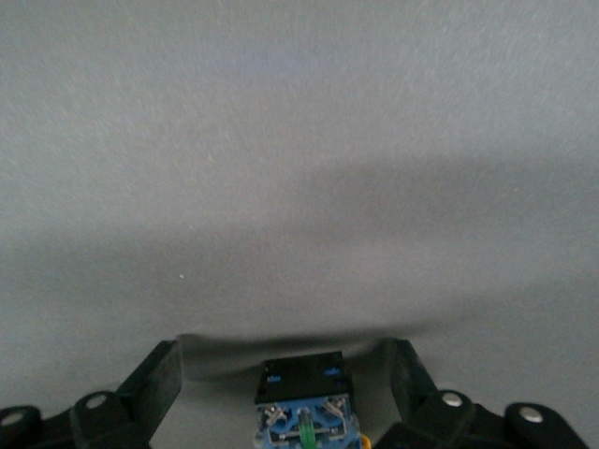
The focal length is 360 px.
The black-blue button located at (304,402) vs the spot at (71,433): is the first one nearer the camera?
No.
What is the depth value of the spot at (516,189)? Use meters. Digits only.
0.138
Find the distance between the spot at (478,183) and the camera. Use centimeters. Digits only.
13.8
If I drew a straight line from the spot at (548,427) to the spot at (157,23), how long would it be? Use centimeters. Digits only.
17.3
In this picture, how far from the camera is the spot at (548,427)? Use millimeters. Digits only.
90
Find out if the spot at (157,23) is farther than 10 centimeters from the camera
Yes.
